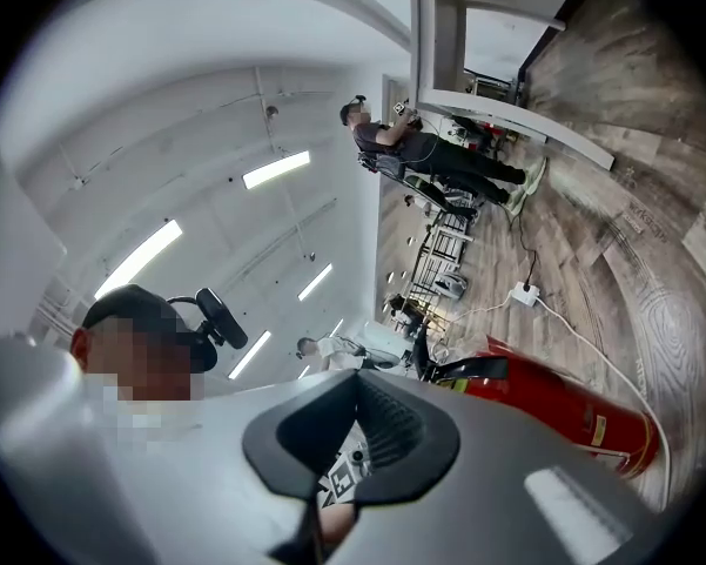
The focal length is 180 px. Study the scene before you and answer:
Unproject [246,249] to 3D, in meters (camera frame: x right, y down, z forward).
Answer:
(-1.902, -0.583, 2.876)

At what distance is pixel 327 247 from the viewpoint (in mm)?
4962

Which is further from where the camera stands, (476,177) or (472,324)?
(472,324)

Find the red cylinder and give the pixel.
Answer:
(559,401)

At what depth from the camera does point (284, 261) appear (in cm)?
399.5

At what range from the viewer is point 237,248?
2717 millimetres

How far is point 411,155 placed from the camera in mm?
1064

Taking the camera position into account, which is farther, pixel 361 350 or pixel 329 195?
pixel 329 195

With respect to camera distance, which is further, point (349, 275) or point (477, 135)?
point (349, 275)

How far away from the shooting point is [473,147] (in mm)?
2257

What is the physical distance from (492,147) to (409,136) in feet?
8.458

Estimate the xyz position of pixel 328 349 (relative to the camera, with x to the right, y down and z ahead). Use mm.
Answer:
(-268, 722, 1839)

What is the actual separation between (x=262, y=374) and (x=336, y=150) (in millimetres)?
5971

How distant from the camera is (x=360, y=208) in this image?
4.172 m

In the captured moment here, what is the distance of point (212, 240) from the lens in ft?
7.434

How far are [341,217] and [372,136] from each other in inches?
145.19

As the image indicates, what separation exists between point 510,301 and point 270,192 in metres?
3.516

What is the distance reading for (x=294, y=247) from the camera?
4.073 m
